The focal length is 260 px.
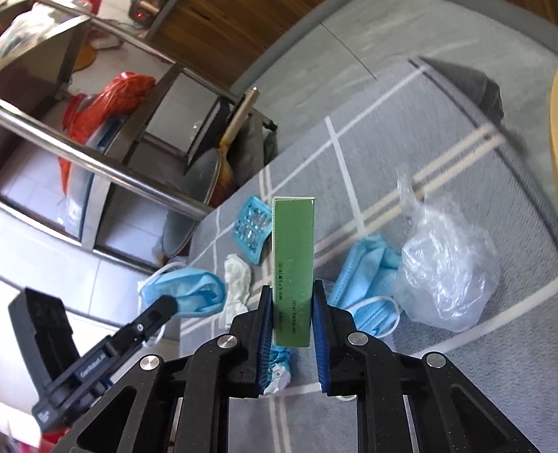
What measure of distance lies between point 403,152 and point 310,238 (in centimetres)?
15.5

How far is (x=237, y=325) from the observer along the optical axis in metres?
0.09

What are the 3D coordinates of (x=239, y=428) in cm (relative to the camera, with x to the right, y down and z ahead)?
(-4.8, 22.6, 22.0)

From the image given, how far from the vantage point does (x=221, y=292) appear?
209mm

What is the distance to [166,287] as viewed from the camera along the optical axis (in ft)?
0.67

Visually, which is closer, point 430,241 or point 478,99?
point 430,241

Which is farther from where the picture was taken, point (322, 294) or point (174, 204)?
point (174, 204)

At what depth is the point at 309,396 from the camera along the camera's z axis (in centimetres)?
18.2

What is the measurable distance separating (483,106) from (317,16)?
1.36 metres

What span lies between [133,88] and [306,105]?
593 mm

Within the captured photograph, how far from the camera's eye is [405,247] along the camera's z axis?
11.8cm

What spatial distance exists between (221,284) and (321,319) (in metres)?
0.14

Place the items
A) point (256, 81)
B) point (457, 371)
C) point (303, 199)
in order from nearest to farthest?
point (457, 371) < point (303, 199) < point (256, 81)

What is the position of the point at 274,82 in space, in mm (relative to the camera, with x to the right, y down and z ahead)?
(-32, -745, 1187)

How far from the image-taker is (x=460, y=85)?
22.6 centimetres

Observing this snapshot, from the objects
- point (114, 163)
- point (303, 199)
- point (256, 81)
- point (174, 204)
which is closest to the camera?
point (303, 199)

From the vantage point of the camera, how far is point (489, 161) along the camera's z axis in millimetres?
134

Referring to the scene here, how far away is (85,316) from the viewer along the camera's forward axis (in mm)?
518

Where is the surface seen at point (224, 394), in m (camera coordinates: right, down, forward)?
(-0.016, 0.048, 0.061)

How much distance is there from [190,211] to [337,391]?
0.46 meters

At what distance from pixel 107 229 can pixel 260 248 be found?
63.0 centimetres

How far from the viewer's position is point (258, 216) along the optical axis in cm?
33.2

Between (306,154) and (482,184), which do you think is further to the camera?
(306,154)
